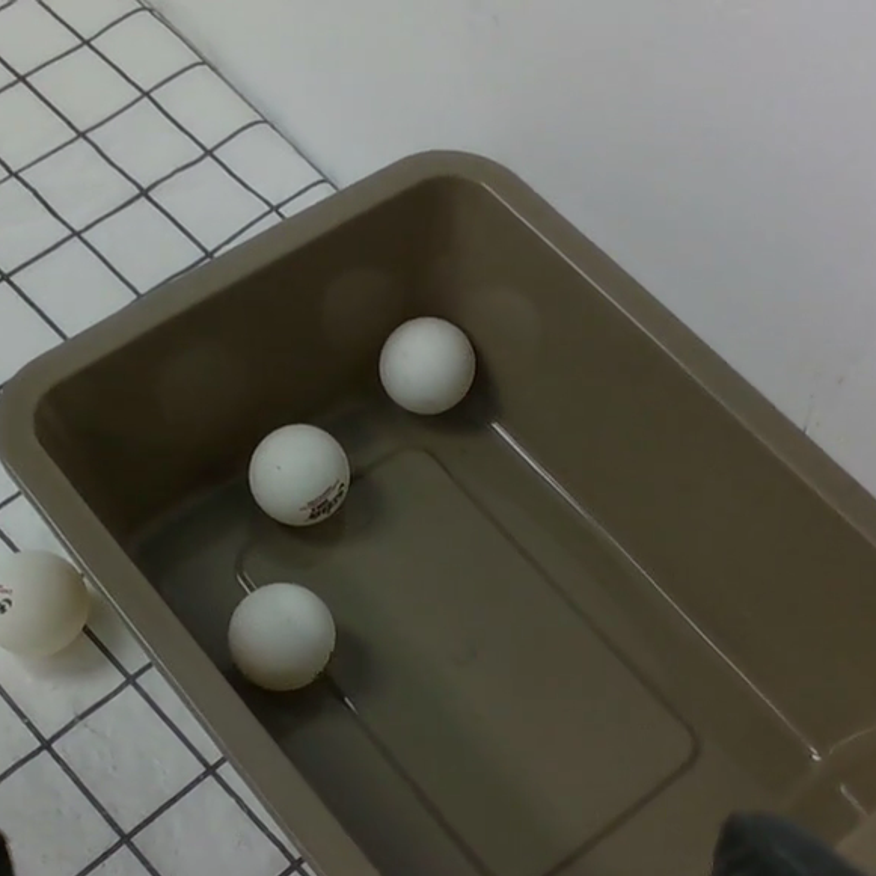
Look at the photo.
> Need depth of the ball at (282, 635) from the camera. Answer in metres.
about 0.503 m
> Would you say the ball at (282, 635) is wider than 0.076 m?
no
